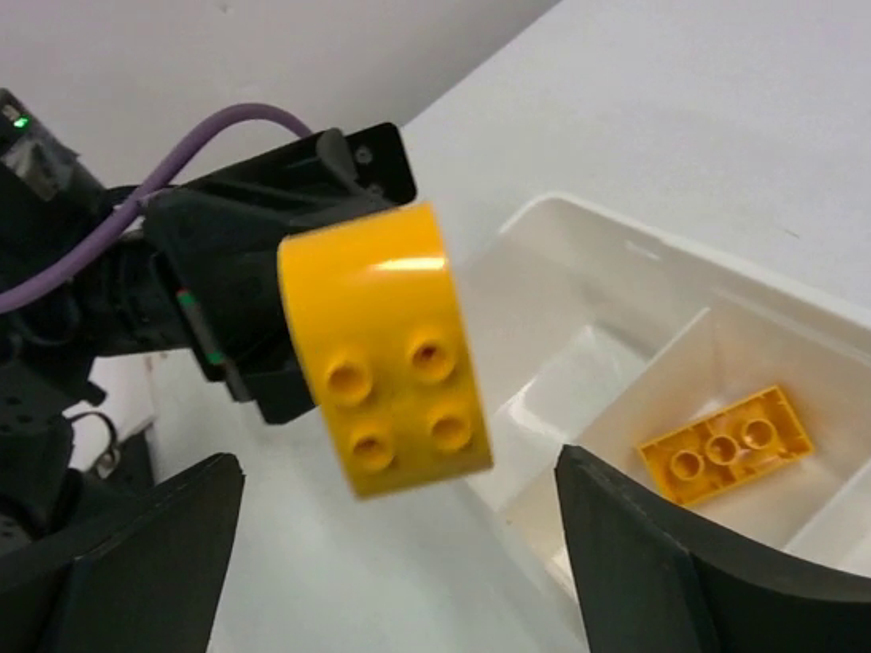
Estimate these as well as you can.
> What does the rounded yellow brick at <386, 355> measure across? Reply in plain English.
Looks like 3.0 cm.
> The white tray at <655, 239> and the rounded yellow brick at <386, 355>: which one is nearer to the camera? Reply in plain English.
Should be the rounded yellow brick.
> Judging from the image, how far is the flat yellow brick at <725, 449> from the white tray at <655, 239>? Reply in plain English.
About 9.6 cm apart.
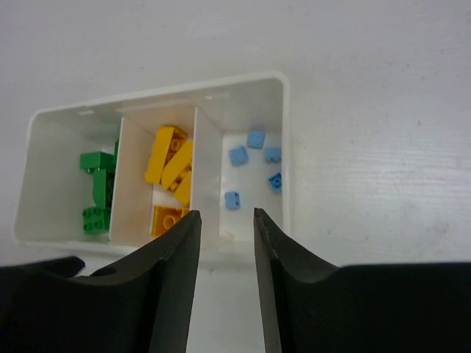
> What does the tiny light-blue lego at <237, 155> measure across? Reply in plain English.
Looks like 2.0 cm.
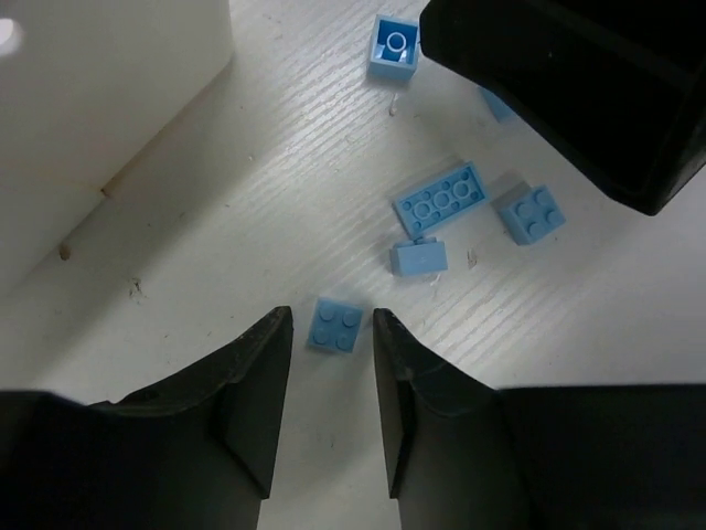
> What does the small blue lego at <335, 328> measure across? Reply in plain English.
Looks like 1.6 cm.
